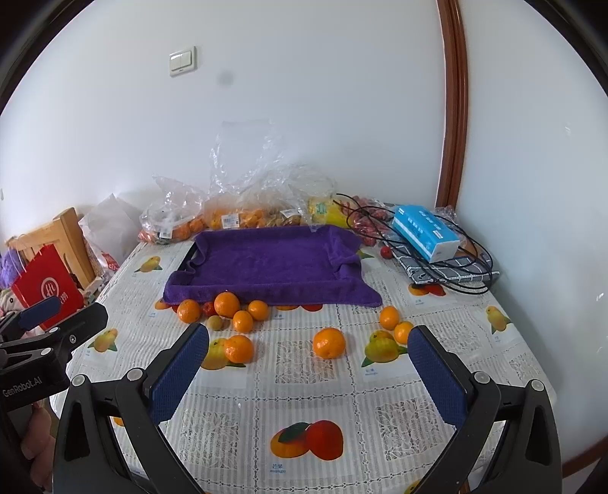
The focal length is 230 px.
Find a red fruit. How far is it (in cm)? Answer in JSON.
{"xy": [208, 307], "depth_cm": 36.8}
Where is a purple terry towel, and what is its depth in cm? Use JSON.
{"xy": [284, 265], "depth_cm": 48.0}
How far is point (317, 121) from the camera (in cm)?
57.2
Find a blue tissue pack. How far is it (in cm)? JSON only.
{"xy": [429, 235], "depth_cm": 44.1}
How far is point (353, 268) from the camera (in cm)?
42.7
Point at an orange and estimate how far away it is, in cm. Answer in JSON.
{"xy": [328, 342], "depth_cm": 29.3}
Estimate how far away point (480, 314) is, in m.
0.342
